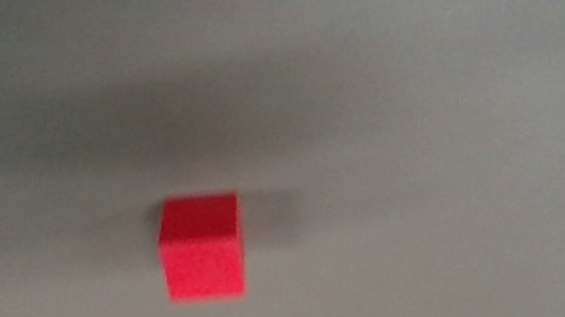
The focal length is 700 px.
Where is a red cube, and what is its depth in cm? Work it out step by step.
Pixel: (203, 246)
Edges: (196, 198), (205, 299)
Apparent span = sqrt((205 - 196)^2 + (299 - 198)^2) = 101 px
True span: about 4.7 cm
Distance = focal length * true span / apparent span = 700 * 4.7 / 101 = 32.6 cm
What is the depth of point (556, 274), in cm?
35.5
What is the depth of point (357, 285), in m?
0.360
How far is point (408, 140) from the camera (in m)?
0.308
